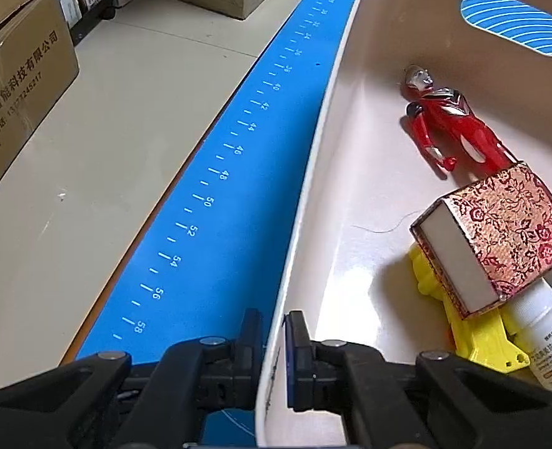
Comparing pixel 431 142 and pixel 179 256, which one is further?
pixel 431 142

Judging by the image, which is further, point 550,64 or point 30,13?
point 30,13

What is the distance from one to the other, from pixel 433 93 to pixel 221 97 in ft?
2.181

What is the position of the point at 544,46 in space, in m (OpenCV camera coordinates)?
(0.251, -0.164, 0.361)

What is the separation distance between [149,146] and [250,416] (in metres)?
0.691

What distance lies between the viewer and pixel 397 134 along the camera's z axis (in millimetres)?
286

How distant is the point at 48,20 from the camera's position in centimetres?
71.1

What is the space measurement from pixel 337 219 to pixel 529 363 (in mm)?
128

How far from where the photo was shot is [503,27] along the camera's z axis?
0.365 meters

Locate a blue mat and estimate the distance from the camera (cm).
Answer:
(212,189), 26.0 cm

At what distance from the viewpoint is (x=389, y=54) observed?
28.6 cm

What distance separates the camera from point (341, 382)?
0.096m

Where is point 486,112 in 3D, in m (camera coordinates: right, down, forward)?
(0.150, -0.079, 0.301)

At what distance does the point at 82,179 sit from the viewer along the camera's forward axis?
76.8 centimetres

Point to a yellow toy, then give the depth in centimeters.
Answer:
[478,339], 20.1 centimeters

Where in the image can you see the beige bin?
(325, 151)

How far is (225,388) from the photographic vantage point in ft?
0.321

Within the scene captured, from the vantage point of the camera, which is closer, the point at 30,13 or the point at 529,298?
the point at 529,298

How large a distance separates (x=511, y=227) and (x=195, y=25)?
37.64 inches

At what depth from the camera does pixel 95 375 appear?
0.248 ft

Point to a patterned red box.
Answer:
(503,242)
